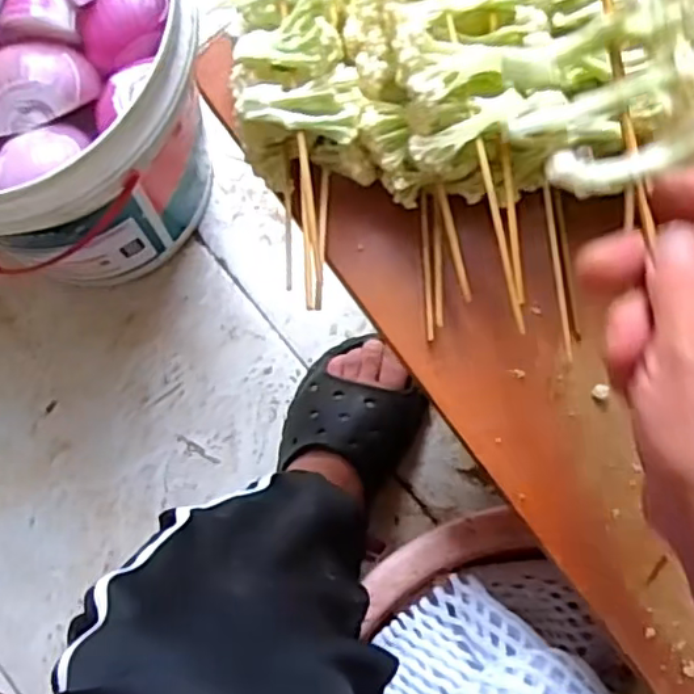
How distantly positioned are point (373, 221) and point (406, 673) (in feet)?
0.96

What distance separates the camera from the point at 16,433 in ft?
2.23

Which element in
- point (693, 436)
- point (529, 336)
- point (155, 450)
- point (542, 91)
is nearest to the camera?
point (693, 436)

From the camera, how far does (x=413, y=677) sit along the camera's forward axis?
0.48 meters

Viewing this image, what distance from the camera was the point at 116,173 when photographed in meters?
0.48

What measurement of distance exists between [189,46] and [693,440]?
0.41 m

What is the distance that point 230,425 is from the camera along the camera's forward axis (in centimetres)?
69.4

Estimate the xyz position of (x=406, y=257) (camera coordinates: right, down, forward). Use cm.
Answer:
(3.2, -4.9, 43.7)

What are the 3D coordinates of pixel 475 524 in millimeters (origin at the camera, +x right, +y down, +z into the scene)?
(86, 122, 512)

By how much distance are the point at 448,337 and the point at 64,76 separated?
1.044 feet

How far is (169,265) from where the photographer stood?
28.29 inches

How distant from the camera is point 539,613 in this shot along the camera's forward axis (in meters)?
0.55

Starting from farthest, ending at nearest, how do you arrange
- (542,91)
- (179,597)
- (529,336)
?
(529,336)
(542,91)
(179,597)

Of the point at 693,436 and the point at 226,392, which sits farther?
the point at 226,392

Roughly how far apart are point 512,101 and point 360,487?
1.098 feet

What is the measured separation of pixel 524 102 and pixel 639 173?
109 mm

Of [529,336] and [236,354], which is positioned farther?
[236,354]

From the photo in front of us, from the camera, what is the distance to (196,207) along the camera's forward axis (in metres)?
0.70

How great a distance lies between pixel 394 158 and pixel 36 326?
0.45 metres

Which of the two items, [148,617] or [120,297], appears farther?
[120,297]

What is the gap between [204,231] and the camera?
2.385 feet

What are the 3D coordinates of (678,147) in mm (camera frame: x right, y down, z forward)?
(113, -68, 282)

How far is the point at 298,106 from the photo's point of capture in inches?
15.42
